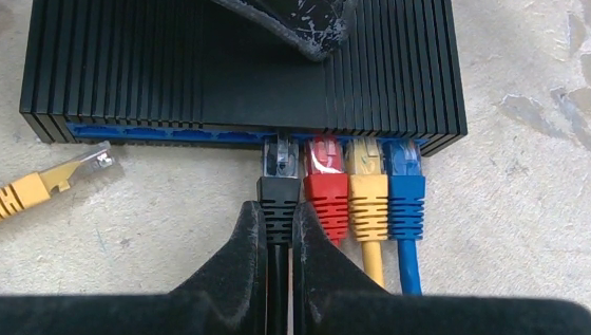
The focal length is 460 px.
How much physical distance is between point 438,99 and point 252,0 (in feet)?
0.24

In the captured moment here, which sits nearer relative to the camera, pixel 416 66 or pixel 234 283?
pixel 234 283

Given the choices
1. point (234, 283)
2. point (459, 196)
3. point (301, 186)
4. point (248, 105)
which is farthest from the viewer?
point (459, 196)

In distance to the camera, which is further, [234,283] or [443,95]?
[443,95]

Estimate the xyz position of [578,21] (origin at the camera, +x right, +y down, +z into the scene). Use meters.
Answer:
(0.135, -0.070, 0.219)

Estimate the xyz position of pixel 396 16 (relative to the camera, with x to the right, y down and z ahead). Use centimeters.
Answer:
(3.5, -5.2, 15.8)

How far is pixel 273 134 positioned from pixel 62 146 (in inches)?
2.77

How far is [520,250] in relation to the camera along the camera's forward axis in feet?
0.60

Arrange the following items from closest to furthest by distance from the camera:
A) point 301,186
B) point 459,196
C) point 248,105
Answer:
point 248,105 < point 301,186 < point 459,196

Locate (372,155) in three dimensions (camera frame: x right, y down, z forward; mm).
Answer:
(25, -4, 154)

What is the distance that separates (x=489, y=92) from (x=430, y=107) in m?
0.06

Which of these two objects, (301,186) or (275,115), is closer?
(275,115)

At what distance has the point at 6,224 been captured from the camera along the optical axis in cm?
14.0

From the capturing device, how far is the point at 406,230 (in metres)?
0.15

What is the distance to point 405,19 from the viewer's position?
159 millimetres

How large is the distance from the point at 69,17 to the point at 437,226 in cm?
14.4

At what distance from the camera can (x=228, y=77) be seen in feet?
0.46

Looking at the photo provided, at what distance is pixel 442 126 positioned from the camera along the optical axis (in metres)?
0.15

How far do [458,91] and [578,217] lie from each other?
0.09 meters

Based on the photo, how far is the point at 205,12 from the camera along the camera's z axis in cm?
14.2

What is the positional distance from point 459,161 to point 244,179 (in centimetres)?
8.7

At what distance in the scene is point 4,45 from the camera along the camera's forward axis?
0.500ft

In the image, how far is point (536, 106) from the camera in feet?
0.66
